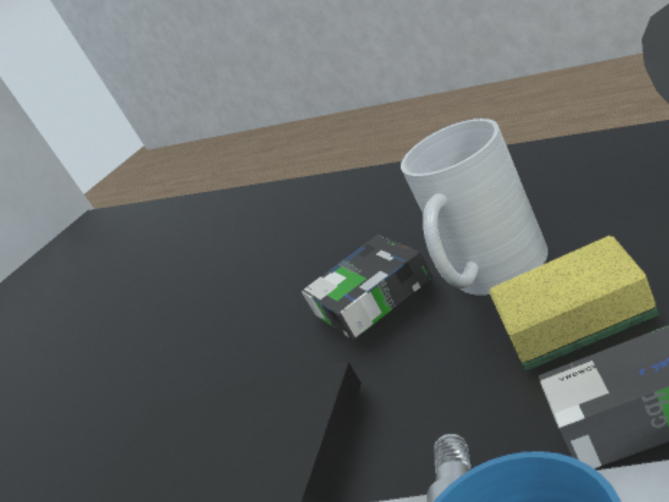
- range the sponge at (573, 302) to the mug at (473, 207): 11 cm.
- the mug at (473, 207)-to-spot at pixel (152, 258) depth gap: 44 cm.
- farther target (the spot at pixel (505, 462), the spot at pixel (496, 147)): The spot at pixel (496, 147).
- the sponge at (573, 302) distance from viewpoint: 48 cm.
